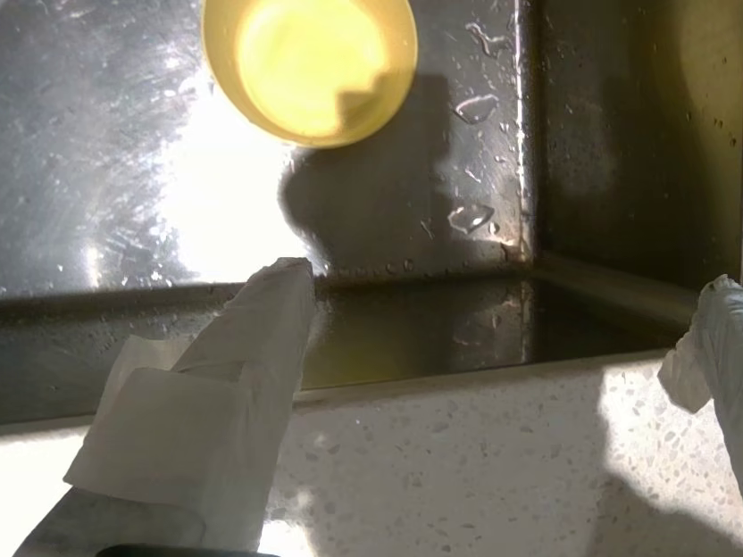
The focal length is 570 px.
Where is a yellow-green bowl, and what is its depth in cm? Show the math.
Position in the image: (310, 67)
Endpoints: (212, 74), (414, 74)
Size in the image = 414 − 212 = 202 px
Actual size ≈ 12.5 cm
Depth = focal length × actual size / size in the image = 570 × 12.5 / 202 = 35.3 cm
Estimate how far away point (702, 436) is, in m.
0.228
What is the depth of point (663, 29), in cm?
26.8
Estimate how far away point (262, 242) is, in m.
0.383
